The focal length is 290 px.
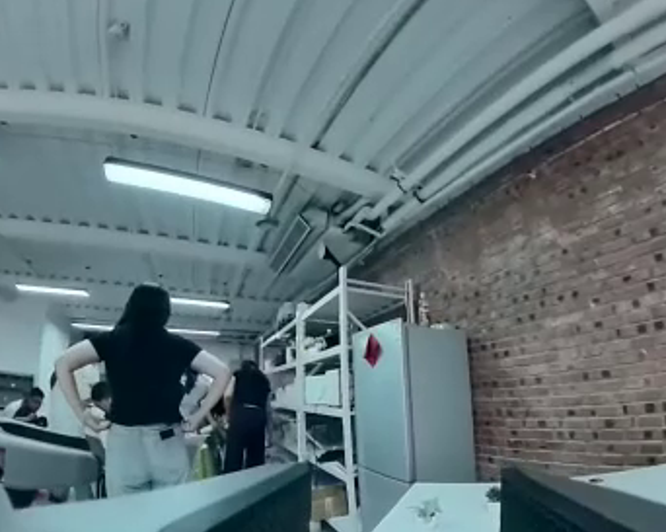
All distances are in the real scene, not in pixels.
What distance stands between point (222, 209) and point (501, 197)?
2646mm

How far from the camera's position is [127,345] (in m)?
1.150

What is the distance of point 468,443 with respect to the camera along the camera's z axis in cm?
139.1

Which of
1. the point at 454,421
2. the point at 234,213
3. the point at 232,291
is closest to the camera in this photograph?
the point at 454,421

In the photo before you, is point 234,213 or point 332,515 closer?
point 332,515

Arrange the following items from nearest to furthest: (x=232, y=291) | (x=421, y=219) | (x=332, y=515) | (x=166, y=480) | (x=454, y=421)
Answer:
(x=166, y=480), (x=454, y=421), (x=332, y=515), (x=421, y=219), (x=232, y=291)

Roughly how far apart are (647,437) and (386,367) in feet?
4.386

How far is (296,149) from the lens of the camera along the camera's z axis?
2.230 meters

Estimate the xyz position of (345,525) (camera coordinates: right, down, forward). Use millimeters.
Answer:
(0, 1817, 1607)

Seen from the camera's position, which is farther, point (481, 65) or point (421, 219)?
point (421, 219)

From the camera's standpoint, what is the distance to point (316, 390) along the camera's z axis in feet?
7.734

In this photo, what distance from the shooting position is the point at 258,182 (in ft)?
8.915

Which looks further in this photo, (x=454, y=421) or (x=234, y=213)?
(x=234, y=213)

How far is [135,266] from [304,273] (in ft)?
8.906

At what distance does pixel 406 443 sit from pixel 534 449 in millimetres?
726

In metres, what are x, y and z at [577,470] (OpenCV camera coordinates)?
(1.144, 0.956, 0.869)

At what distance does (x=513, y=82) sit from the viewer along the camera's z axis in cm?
155.5

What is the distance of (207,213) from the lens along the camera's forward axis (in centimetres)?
321.5

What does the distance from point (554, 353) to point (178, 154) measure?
3.018 metres

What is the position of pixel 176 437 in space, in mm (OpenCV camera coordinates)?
(-729, 712, 1132)

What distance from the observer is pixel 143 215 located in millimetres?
3186

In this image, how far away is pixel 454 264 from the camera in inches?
78.85

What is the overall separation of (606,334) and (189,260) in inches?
184.67
